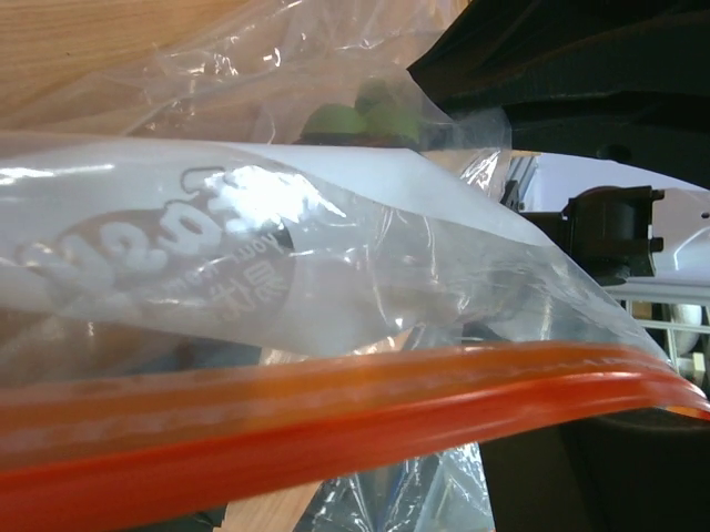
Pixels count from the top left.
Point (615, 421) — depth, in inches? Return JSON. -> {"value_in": 2.5}
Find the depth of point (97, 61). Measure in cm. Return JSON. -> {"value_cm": 10.5}
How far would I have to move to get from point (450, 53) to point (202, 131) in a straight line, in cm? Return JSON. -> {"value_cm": 8.9}
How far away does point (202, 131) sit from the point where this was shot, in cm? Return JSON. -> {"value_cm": 13.0}
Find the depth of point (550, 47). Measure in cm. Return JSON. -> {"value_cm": 13.0}
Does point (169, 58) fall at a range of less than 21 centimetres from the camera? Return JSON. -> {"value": true}
